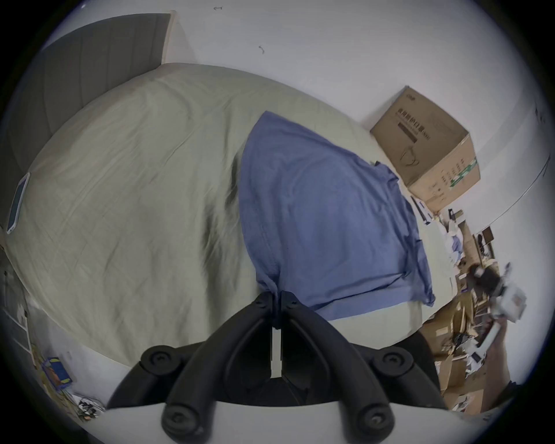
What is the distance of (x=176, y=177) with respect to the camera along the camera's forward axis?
21.2cm

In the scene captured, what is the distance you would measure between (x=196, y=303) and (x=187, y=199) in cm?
13.6

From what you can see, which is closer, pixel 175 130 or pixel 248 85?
pixel 175 130

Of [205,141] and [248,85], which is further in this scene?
[248,85]

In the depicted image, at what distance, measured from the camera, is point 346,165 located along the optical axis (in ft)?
1.376

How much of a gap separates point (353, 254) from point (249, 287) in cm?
19.0

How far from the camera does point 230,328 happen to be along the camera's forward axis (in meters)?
0.064

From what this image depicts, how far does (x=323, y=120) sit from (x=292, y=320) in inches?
28.50

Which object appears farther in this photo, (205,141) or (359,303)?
(205,141)

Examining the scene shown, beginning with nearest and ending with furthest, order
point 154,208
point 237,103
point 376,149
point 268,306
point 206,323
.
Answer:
point 268,306 < point 206,323 < point 154,208 < point 237,103 < point 376,149

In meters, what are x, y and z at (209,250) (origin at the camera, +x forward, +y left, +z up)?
(0.187, 0.083, -0.034)

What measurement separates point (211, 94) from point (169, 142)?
28.4 cm

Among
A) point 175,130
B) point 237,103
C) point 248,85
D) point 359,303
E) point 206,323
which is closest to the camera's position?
point 206,323

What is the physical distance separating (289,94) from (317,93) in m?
0.334

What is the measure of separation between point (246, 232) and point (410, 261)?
422mm

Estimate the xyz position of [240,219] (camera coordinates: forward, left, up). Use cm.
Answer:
(22.3, 5.1, 0.4)

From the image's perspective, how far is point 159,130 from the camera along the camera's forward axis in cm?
23.9

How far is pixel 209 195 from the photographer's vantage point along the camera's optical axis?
0.724 feet

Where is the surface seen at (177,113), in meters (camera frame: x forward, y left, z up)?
(0.282, 0.235, 0.257)

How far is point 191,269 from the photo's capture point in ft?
0.549

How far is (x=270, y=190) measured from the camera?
10.38 inches

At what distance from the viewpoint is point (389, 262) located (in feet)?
0.981

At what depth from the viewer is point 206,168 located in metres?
0.240
